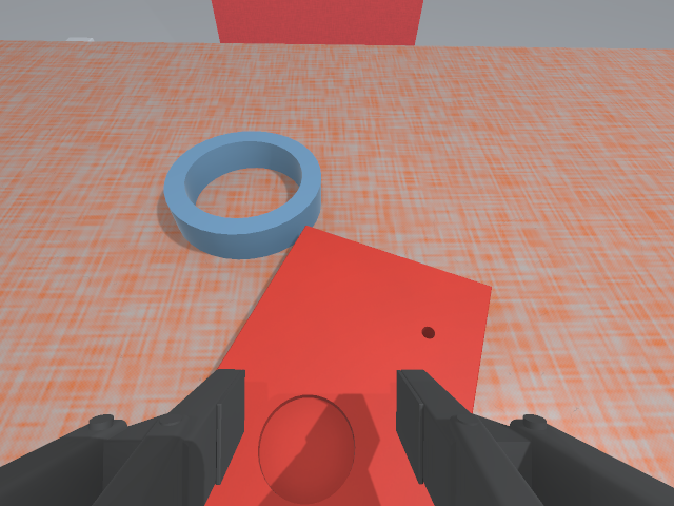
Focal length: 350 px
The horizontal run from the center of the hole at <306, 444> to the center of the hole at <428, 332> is 7.6 cm.
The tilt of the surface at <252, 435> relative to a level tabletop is 0 deg.
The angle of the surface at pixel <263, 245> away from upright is 0 deg.
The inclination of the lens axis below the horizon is 52 deg.
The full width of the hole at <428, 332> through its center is 0.7 cm.
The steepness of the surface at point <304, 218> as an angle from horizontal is 90 deg.
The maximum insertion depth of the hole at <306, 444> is 0.5 cm.
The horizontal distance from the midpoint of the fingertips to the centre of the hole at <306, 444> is 1.0 cm.
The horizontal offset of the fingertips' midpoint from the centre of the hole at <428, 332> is 6.6 cm.
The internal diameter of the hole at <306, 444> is 3.9 cm.
